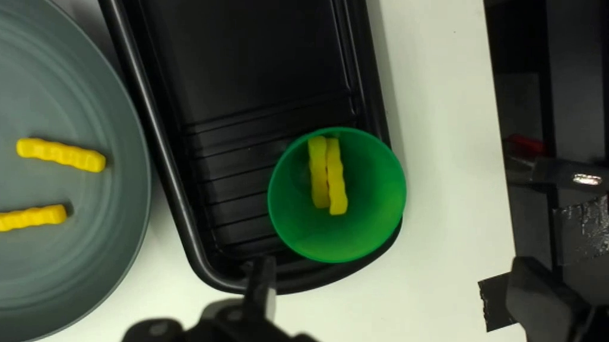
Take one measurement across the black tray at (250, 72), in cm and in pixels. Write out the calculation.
Real size ≈ 15.4 cm
Opposite edges: (152, 153), (384, 114)
Size in pixels = sqrt((384 - 152)^2 + (153 - 114)^2) = 235 px
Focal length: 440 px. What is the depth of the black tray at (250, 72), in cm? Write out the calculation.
Distance from the camera = focal length * real size / size in pixels = 440 * 15.4 / 235 = 28.8 cm
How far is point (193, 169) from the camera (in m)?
0.314
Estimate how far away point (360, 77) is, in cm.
27.9
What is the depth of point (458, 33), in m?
0.304
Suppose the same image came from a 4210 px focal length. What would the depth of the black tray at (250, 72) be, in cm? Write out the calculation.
Distance from the camera = focal length * real size / size in pixels = 4210 * 15.4 / 235 = 275.9 cm
